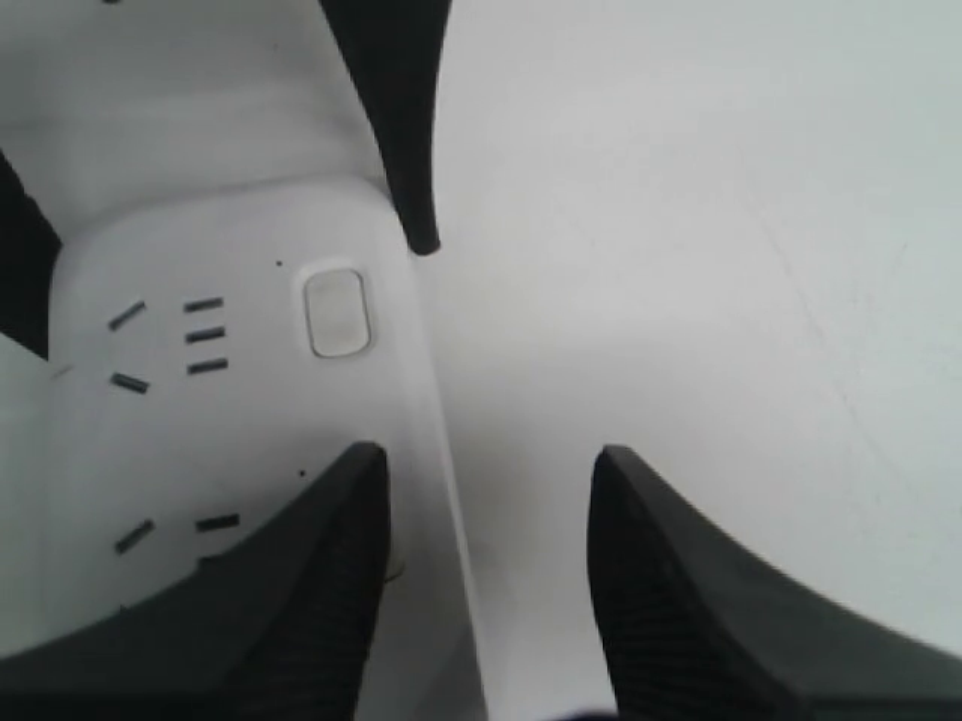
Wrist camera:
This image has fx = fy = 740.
<question>Distance and direction, both horizontal and vertical, from the gripper's aim to the strip at x=208, y=367? A rough figure will do. Say it as you would aloud.</question>
<answer>Left five centimetres; up two centimetres.</answer>
<question>By how much should the gripper move forward to bring its tips level with the strip at x=208, y=367? A rough figure will do. Say it as you would aloud.</question>
<answer>Three centimetres.</answer>
